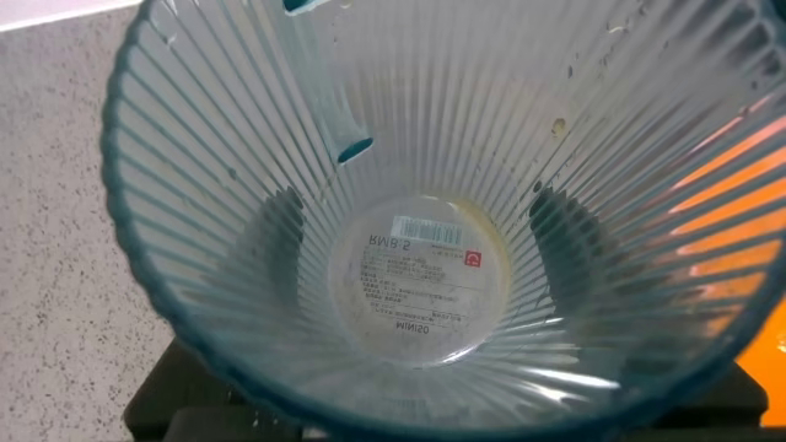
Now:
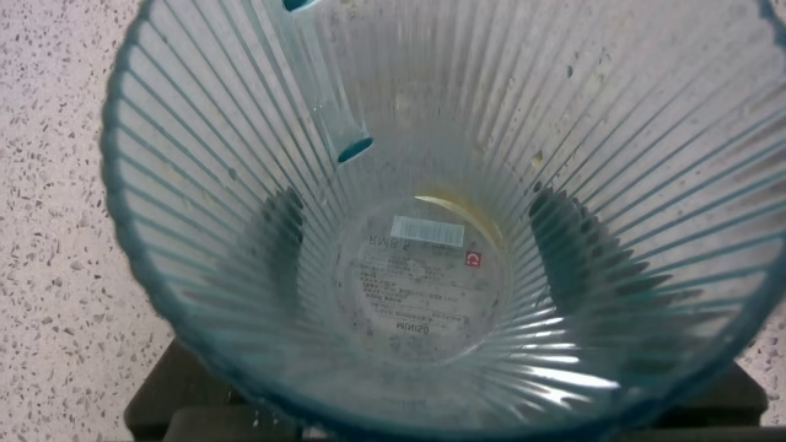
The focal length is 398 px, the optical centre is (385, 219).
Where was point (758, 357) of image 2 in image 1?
hidden
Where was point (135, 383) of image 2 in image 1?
hidden
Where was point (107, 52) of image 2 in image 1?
hidden
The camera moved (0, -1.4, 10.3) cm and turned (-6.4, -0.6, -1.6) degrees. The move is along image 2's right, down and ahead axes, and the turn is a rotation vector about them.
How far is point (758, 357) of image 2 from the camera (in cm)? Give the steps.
Same point in image 1: hidden, so can't triangulate
Depth by eye: about 14.0 cm
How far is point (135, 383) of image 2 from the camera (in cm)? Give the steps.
Same point in image 1: hidden, so can't triangulate
Depth by eye: about 17.3 cm
